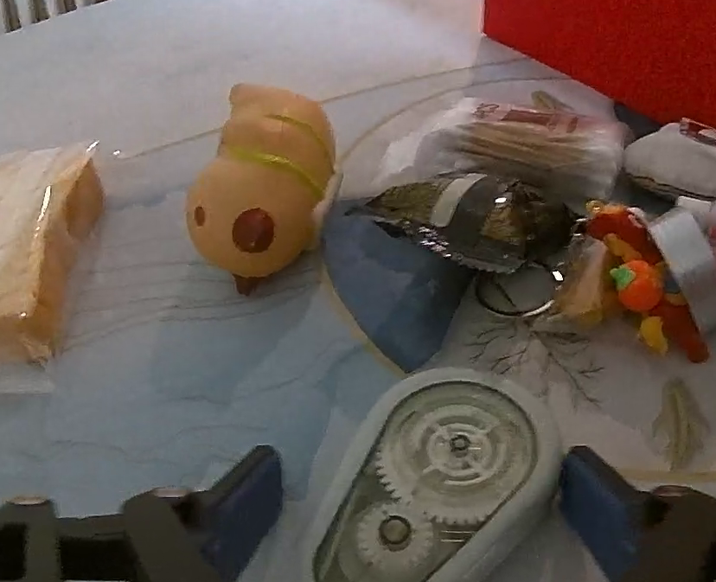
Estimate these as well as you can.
How far away from the viewer does the grey-green correction tape dispenser at x=437, y=497 sit?
14.4 cm

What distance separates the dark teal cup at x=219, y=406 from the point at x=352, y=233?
I don't see the dark teal cup anywhere in the frame.

At what distance from the camera does the orange keychain toy appear?
17.8 cm

Find the tan plush toy and give the pixel.
x=264, y=195

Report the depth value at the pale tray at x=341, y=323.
I don't see any pale tray in this image.

